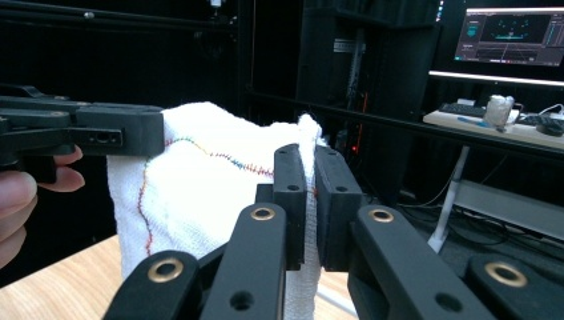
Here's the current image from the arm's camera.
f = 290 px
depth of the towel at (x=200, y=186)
The distance between the lens and the towel at (x=200, y=186) is 14.5 cm.
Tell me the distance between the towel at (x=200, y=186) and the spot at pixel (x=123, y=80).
Taking depth into account, the towel at (x=200, y=186) and the spot at pixel (x=123, y=80) are 111.8 cm apart.
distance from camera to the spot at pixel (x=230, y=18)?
In camera coordinates, the spot at pixel (x=230, y=18) has a depth of 135.3 cm.
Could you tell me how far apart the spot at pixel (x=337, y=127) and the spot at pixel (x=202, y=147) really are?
A string stretched from the spot at pixel (x=337, y=127) to the spot at pixel (x=202, y=147) would measure 181.2 cm.
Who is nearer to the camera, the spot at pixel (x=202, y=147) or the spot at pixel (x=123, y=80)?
When the spot at pixel (x=202, y=147) and the spot at pixel (x=123, y=80) are compared by distance to the camera, the closer is the spot at pixel (x=202, y=147).
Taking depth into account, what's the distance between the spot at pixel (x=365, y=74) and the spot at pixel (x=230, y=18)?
The real-world distance between the spot at pixel (x=365, y=74) and the spot at pixel (x=230, y=18) is approximately 98.0 cm.
